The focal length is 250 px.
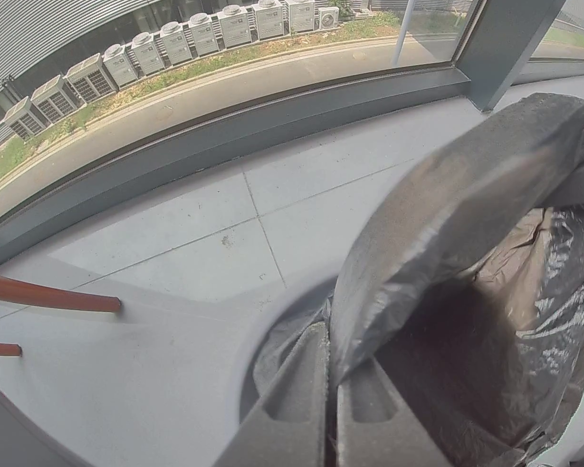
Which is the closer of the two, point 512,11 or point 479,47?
point 512,11

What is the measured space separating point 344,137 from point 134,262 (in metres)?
0.491

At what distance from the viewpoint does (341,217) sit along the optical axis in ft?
1.430

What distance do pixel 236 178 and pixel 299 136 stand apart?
158 millimetres

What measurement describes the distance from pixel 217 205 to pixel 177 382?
31.4cm

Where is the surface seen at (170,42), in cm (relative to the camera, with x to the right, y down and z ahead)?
(-20.7, -29.6, 30.8)

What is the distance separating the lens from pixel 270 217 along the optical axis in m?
0.443

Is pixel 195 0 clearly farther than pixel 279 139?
No

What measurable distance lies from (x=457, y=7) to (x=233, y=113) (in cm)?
58.7

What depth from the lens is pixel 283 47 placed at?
0.385 meters

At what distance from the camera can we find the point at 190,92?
41.1cm

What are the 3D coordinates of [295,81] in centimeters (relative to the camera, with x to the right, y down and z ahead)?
(0.2, -32.3, 46.6)

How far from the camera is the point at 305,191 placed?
457mm

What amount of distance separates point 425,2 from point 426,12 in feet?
0.089

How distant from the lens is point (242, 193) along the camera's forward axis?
0.462 metres

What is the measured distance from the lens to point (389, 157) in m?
0.472

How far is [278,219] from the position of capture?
1.446 ft

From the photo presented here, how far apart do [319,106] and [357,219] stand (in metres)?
0.246

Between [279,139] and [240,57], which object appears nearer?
[240,57]

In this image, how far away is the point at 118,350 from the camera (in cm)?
37.9

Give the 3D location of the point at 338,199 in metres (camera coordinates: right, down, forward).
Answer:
(0.086, -0.062, 0.447)
